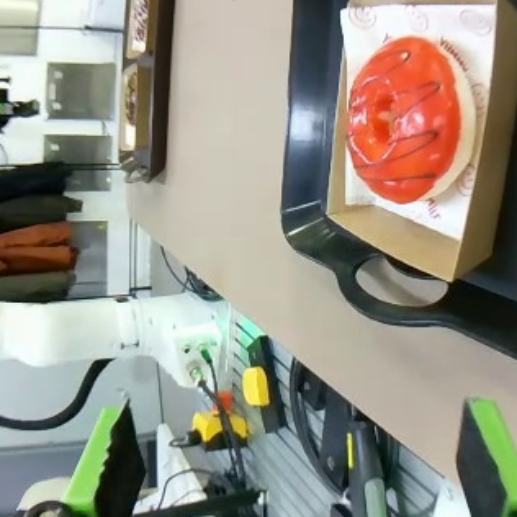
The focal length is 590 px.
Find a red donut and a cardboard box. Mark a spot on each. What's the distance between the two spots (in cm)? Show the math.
Red donut: at (411, 105), depth ≈ 30.0 cm
Cardboard box: at (437, 254), depth ≈ 31.4 cm
Difference across the image ≈ 8.0 cm
Depth difference = 31.4 - 30.0 = 1.4 cm
Straight-line distance = sqrt(difference across the image^2 + depth difference^2) = sqrt(8.0^2 + 1.4^2) = 8.1 cm
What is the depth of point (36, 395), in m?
4.337
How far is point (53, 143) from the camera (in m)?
4.231
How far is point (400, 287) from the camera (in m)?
0.372
